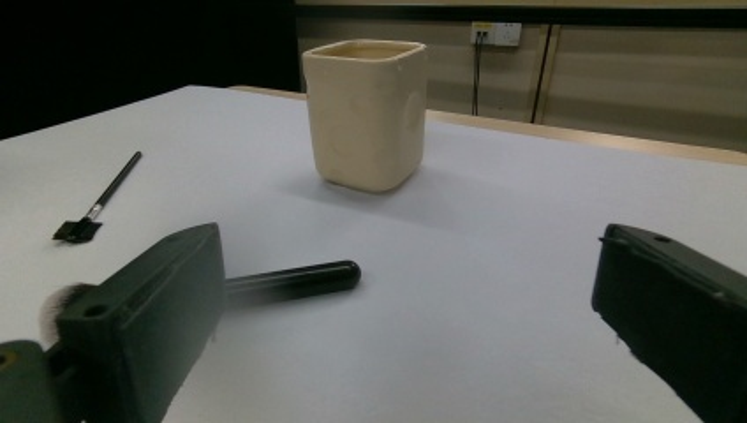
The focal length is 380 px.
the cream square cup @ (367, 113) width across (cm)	9.7
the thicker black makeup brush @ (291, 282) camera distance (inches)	8.5
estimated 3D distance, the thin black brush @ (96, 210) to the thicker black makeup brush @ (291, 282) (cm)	20.9
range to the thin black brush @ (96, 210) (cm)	31.3
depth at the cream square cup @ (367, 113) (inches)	11.0
